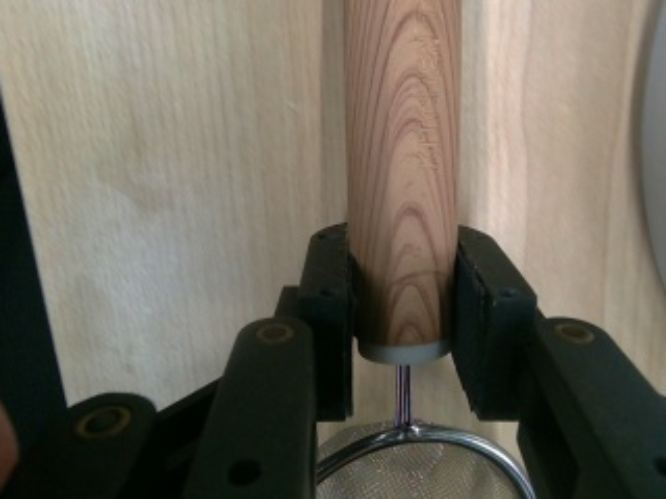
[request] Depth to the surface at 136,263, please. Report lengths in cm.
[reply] about 11.1 cm
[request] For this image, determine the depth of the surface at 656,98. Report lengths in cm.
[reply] about 9.0 cm
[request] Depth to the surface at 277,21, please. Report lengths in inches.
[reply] about 3.8 in
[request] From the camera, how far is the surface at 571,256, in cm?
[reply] about 10.4 cm
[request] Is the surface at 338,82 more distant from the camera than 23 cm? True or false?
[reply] false
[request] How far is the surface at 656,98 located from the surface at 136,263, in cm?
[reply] about 12.2 cm
